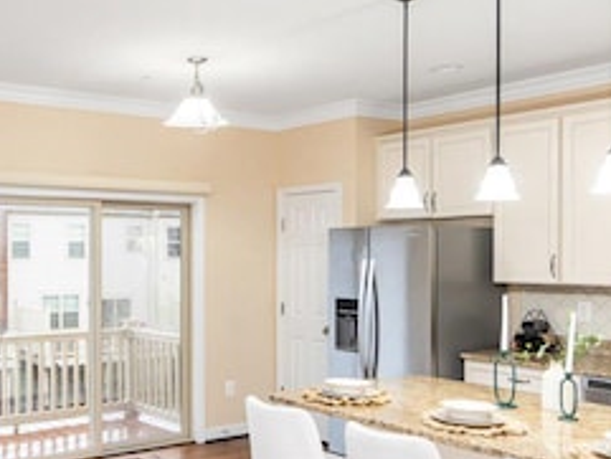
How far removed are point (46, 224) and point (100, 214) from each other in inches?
16.6

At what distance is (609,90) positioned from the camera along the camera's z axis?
5.15 meters

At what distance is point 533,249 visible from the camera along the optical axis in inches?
204

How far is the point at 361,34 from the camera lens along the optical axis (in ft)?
13.9

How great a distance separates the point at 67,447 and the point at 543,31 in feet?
13.4

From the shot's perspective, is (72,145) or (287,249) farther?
(287,249)

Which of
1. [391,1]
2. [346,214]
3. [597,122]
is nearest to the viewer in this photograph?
[391,1]

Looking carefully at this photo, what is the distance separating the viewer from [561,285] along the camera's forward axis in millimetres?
5332

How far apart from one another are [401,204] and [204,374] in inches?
120

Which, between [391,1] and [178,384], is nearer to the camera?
[391,1]

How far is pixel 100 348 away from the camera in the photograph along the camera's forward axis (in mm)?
5485

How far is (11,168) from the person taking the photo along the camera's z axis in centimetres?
498

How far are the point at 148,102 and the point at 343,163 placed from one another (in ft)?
5.08

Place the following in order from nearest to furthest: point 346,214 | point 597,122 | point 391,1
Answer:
point 391,1, point 597,122, point 346,214

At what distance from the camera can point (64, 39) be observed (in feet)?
13.0

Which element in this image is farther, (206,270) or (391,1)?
(206,270)

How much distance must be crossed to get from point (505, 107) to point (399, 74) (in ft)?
2.92

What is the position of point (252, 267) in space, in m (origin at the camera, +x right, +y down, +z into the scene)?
(-0.47, 0.32, 6.32)

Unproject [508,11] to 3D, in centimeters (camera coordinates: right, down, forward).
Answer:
(92, -103, 396)

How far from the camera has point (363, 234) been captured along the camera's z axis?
5453 mm

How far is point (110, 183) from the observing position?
540cm

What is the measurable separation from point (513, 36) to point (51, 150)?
3.01 m

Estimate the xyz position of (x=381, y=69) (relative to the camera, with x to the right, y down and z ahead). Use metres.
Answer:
(0.43, -0.99, 5.02)
